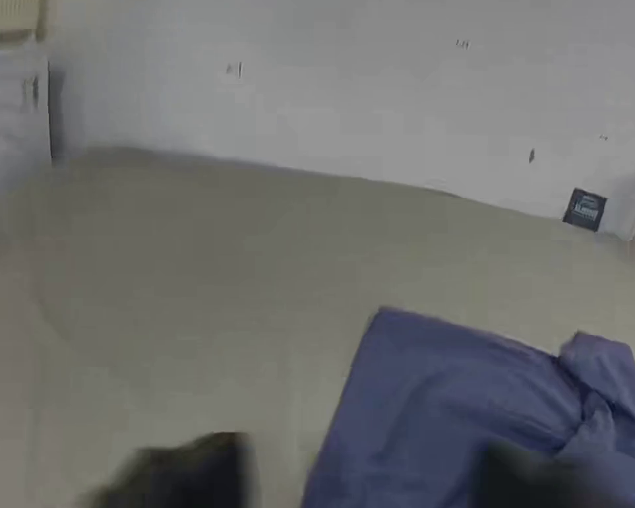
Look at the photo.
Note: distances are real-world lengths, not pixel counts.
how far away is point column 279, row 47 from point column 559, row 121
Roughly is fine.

approx. 0.93 metres

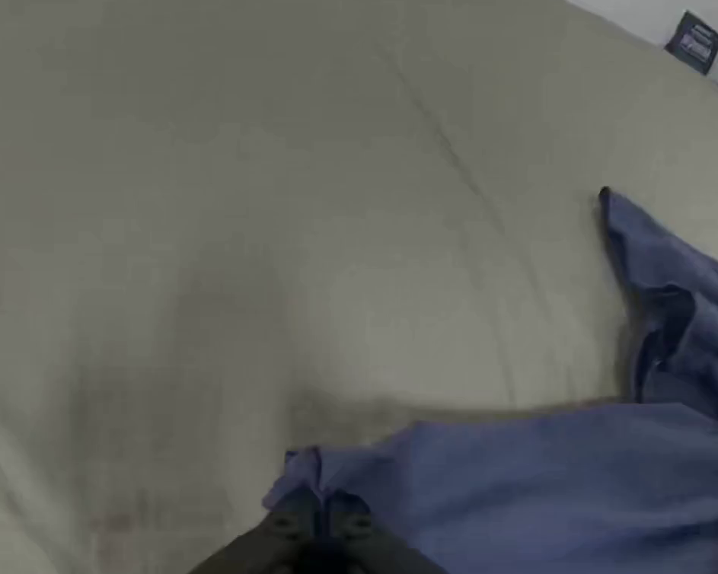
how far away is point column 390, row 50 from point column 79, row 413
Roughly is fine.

approx. 0.35 metres

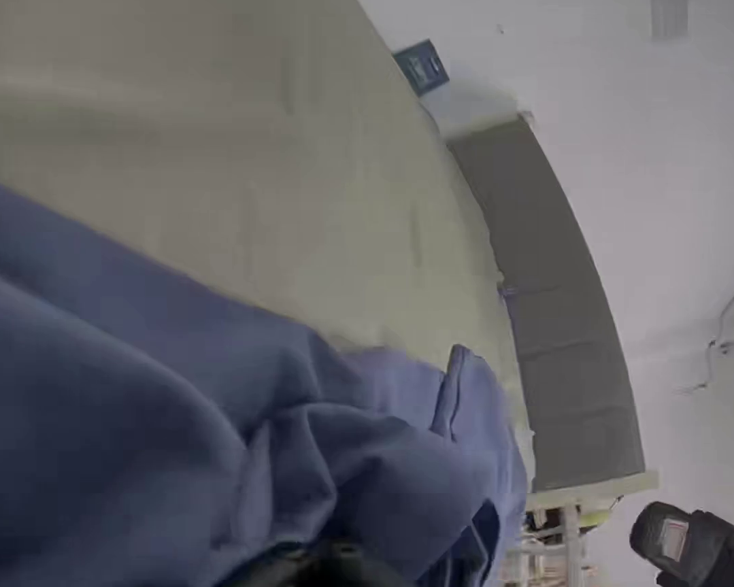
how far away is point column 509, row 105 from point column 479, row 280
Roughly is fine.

approx. 0.91 metres

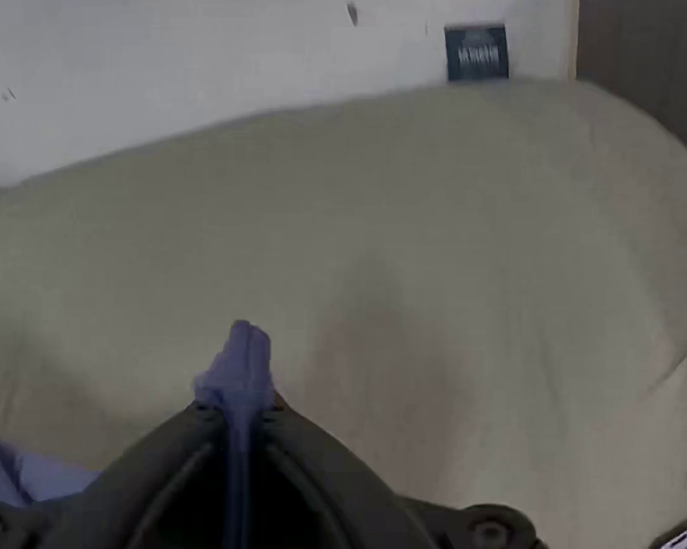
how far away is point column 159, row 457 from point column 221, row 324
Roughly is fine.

approx. 0.34 metres

